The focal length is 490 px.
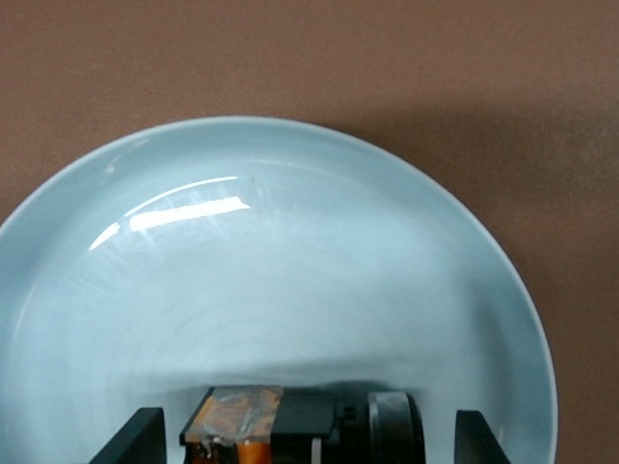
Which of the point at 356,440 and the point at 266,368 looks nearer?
the point at 356,440

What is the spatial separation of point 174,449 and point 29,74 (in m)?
0.13

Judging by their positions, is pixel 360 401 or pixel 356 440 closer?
pixel 356 440

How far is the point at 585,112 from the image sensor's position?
14.7cm

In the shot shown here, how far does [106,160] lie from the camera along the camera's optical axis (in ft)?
0.47

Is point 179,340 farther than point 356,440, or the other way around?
point 179,340

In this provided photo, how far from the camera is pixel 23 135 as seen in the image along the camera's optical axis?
6.38 inches

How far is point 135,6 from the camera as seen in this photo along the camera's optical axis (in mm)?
155

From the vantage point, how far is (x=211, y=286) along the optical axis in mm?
156

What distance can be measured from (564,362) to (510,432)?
3.0 centimetres

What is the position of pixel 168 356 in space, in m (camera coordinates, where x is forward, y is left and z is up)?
(0.161, 0.045, -0.040)

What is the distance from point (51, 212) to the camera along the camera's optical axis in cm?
14.7

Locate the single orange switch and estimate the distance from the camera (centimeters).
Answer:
(299, 459), 12.9 centimeters

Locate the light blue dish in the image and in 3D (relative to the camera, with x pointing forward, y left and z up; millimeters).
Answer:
[249, 271], at (154, 18, -12)

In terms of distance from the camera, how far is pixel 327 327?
154 millimetres

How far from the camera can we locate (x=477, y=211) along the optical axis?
153mm

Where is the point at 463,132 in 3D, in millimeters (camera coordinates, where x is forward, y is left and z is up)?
(151, -48, 31)

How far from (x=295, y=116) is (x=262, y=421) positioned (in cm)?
9.1

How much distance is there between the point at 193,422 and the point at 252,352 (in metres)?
0.03
